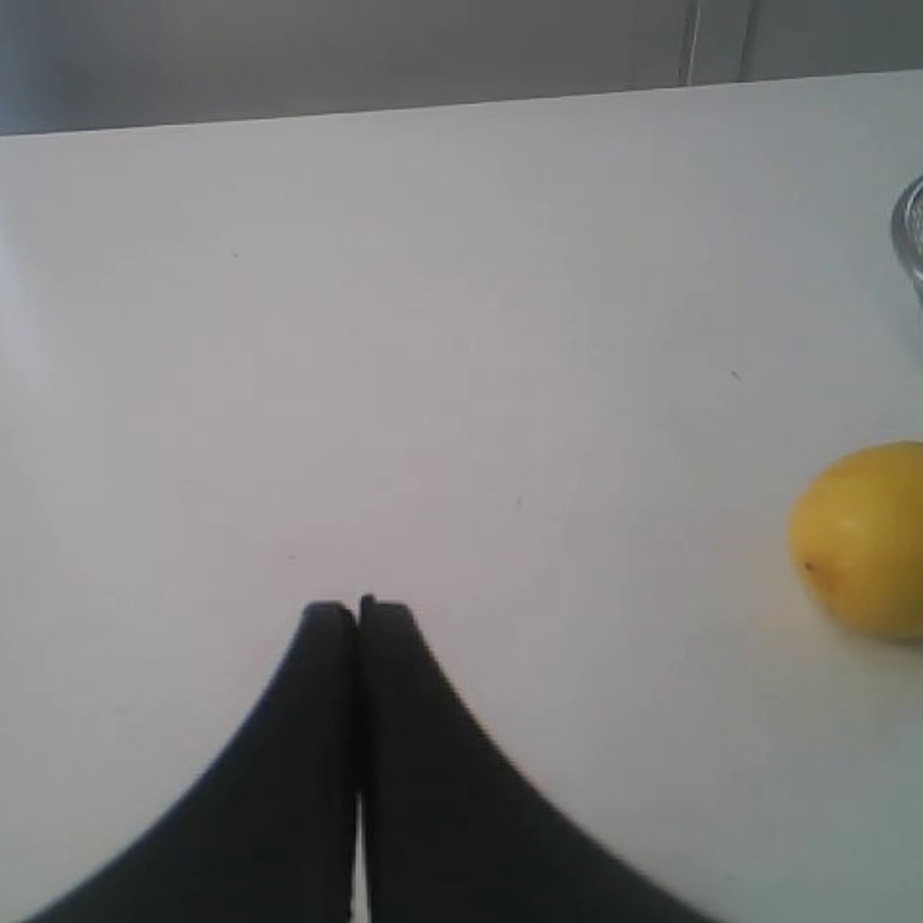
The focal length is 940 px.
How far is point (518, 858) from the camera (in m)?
0.066
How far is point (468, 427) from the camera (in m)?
0.389
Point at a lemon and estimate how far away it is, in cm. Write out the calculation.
Position in the image: (877, 520)
Edge pixels: (875, 447), (875, 635)
Apparent size = 635 - 447 = 188 px
Real size: about 5.5 cm
Distance = focal length * real size / apparent size = 940 * 5.5 / 188 = 27.5 cm
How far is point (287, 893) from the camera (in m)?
0.062
